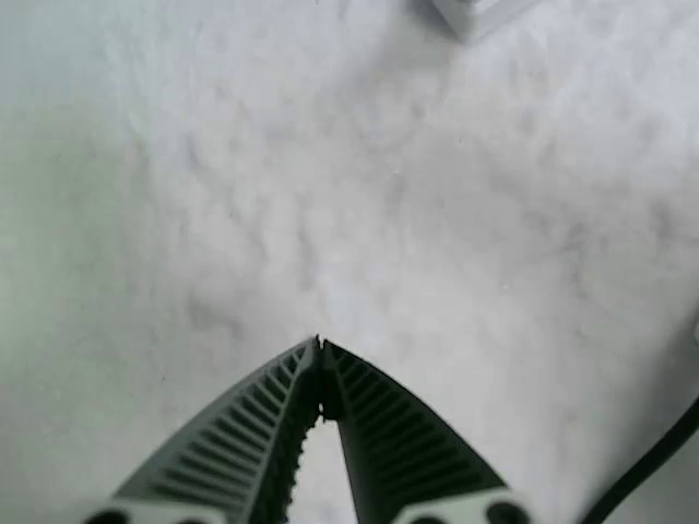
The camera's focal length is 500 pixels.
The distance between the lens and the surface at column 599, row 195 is 148 mm.
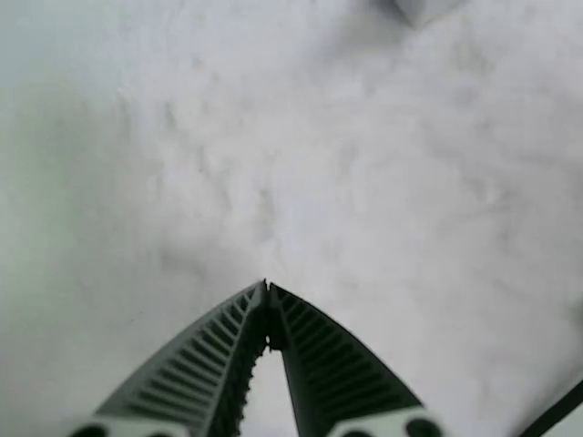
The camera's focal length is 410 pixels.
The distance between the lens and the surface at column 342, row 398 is 83 mm.
